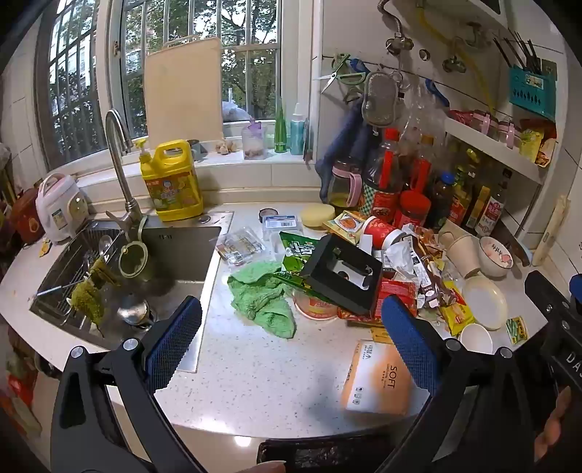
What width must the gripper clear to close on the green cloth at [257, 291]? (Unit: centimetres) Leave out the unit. 8.6
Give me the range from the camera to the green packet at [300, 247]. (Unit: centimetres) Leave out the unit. 36.1
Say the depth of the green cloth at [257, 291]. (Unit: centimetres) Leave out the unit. 38.6
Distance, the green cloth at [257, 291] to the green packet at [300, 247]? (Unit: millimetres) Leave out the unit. 112
